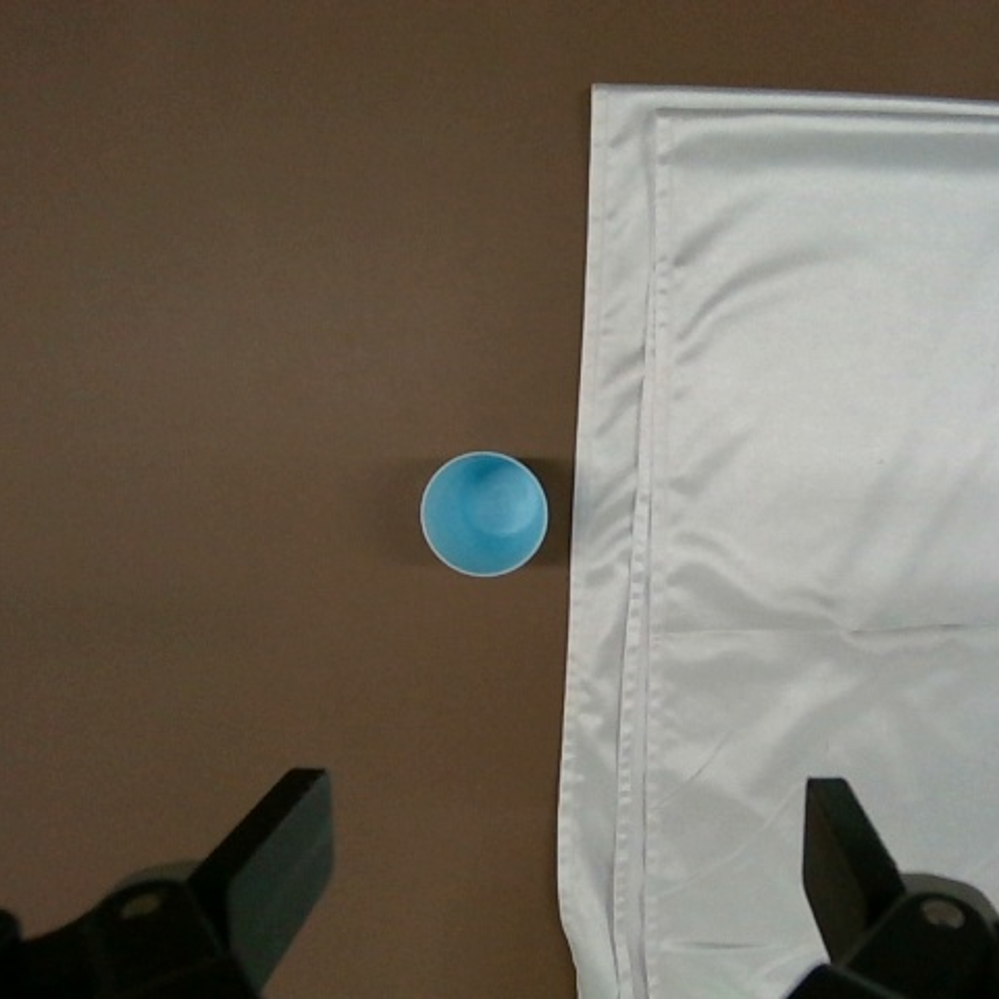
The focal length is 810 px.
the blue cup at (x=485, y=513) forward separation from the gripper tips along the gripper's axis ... 41 cm
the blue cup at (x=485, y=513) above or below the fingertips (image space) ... Above
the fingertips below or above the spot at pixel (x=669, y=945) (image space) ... Above
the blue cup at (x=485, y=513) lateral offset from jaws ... Left by 9 cm
